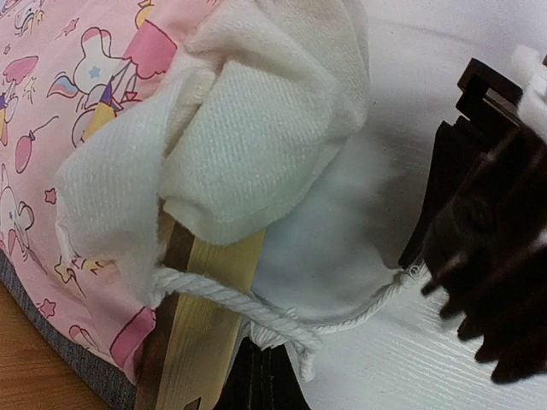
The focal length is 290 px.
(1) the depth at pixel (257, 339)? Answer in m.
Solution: approx. 0.09 meters
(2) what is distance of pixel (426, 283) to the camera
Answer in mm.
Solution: approx. 141 millimeters
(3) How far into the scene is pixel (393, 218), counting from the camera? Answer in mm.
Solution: approx. 156 millimeters
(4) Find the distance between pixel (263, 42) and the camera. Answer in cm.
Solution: approx. 6 centimeters
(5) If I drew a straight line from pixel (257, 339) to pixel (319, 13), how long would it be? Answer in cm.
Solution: approx. 10 centimeters
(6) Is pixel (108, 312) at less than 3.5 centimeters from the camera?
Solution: no
